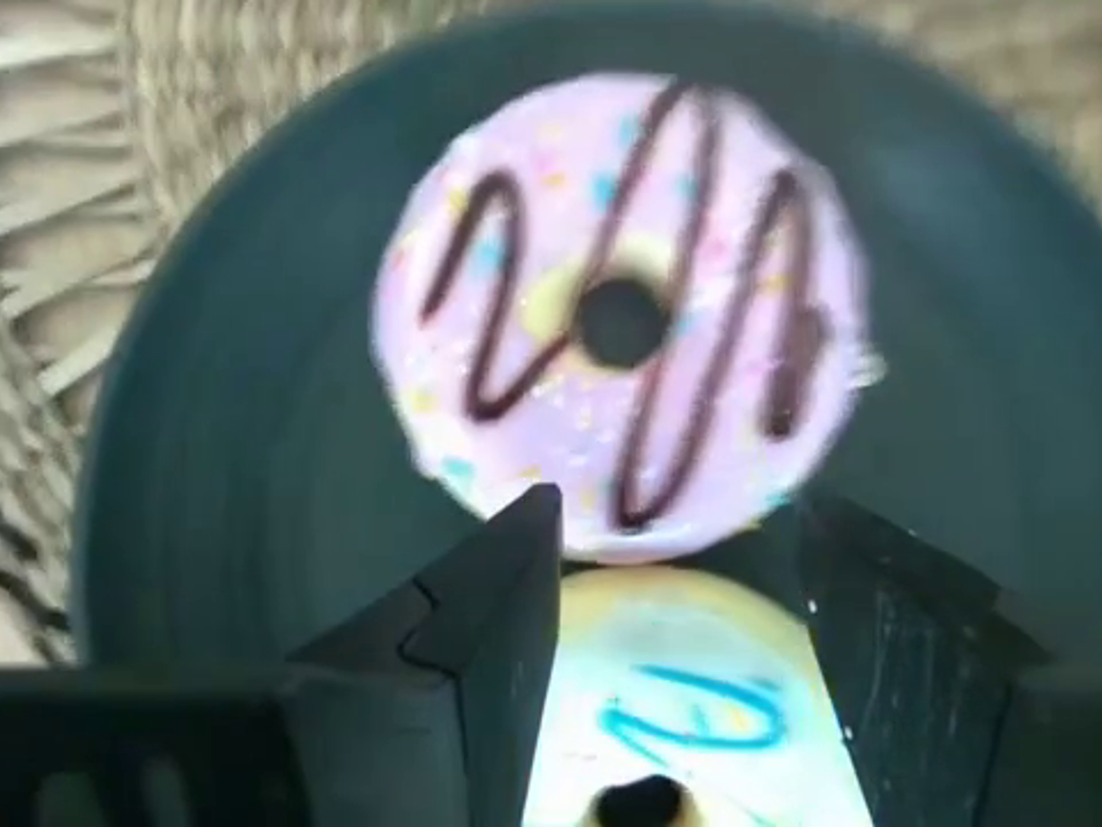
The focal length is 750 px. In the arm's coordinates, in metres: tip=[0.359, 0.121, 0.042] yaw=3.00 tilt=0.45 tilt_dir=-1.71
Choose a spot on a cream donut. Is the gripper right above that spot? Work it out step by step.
Cream donut: at (666, 713)
Spot straight below the gripper: (684, 531)
Gap right in the image: about -0.003 m
Gap up in the image: about -0.029 m
Image right, in the arm's axes = (cos(yaw), sin(yaw)) = (cos(3.00), sin(3.00)) = (-0.990, 0.141)
Image up, in the arm's axes = (-sin(yaw), cos(yaw)) = (-0.141, -0.990)
Move = gap right * image right + gap up * image up = -0.003 * (-0.990, 0.141) + (-0.029) * (-0.141, -0.990) = (0.007, 0.028) m
Target = tip + move = (0.359, 0.121) + (0.007, 0.028) = (0.366, 0.149) m
Length of the move = sqrt(0.007^2 + 0.028^2) = 0.029 m
Lined up (within 0.02 m)? 0.029 >= 0.02, so no
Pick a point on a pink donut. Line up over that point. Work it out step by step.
Pink donut: at (621, 315)
Spot straight below the gripper: (684, 531)
Gap right in the image: about -0.010 m
Gap up in the image: about 0.036 m
Image right, in the arm's axes = (cos(yaw), sin(yaw)) = (cos(3.00), sin(3.00)) = (-0.990, 0.141)
Image up, in the arm's axes = (-sin(yaw), cos(yaw)) = (-0.141, -0.990)
Move = gap right * image right + gap up * image up = -0.010 * (-0.990, 0.141) + 0.036 * (-0.141, -0.990) = (0.005, -0.037) m
Target = tip + move = (0.359, 0.121) + (0.005, -0.037) = (0.364, 0.084) m
Length of the move = sqrt(0.005^2 + (-0.037)^2) = 0.037 m
Lined up before the move (within 0.02 m)? 0.037 >= 0.02, so no
